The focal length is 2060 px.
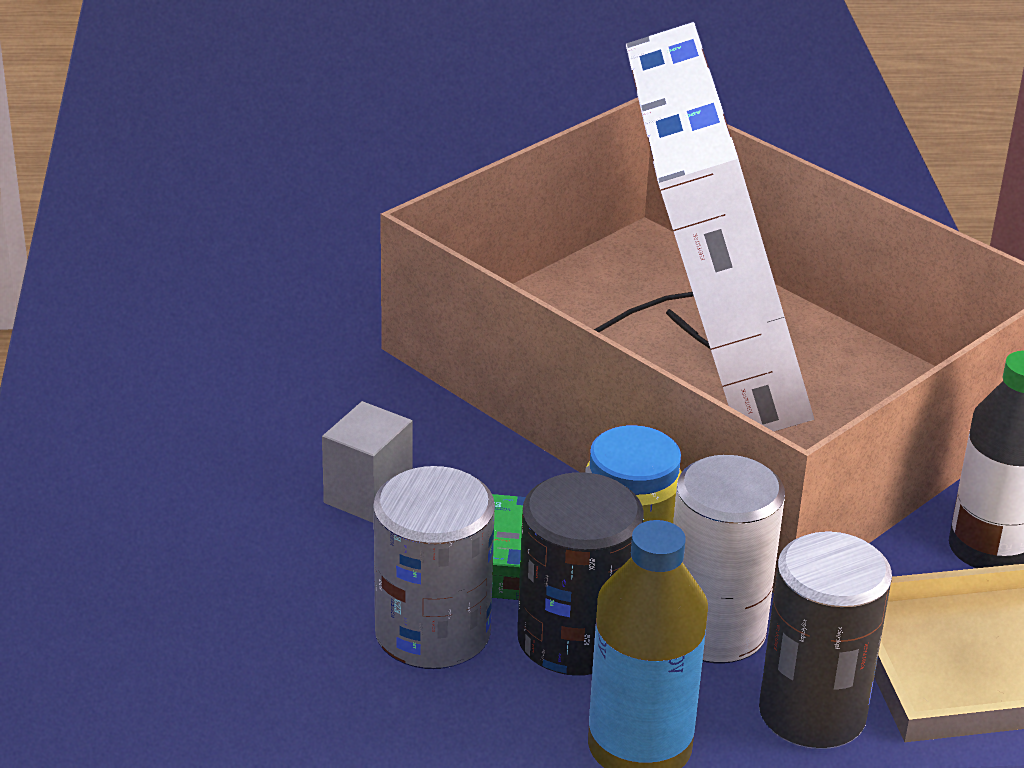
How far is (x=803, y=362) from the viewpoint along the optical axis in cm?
158.1

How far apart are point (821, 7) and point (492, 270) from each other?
659 millimetres

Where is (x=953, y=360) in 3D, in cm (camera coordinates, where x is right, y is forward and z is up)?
(29.6, 138.0, 1.6)

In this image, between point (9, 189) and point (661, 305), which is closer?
point (661, 305)

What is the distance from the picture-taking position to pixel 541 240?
1.66m

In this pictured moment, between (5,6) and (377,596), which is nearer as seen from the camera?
(377,596)

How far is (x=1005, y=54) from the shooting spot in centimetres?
344.1

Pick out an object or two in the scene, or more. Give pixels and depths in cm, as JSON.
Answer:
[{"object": "box", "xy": [717, 229], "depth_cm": 133.5}, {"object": "bottle", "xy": [648, 655], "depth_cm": 116.4}]

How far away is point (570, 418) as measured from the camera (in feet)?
4.75

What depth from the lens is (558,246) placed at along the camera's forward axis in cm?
168.4

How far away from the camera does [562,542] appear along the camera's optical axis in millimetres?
1231

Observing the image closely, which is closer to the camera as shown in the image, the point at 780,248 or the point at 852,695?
the point at 852,695

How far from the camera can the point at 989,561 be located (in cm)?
138.3

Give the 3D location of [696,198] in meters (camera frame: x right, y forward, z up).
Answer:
(0.118, 1.323, 0.119)

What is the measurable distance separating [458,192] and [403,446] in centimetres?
24.3

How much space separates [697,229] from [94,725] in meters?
0.49

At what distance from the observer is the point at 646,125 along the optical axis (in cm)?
139.7

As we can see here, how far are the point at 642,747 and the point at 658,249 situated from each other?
0.60 metres
